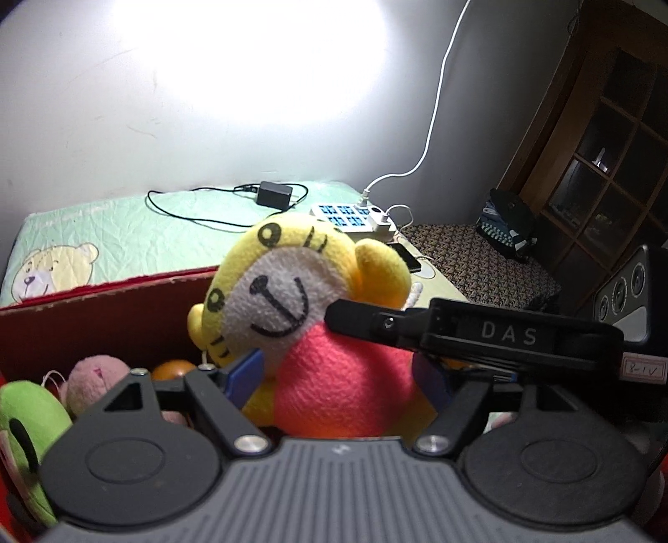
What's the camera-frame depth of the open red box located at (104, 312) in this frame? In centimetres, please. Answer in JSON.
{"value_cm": 19.1}

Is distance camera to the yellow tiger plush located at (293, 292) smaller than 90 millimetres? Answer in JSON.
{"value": false}

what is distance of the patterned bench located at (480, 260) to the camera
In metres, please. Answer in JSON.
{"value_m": 1.042}

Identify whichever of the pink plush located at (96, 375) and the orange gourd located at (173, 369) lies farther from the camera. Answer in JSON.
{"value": "orange gourd"}

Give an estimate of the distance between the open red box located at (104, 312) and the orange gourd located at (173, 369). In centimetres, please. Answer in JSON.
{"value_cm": 7.9}

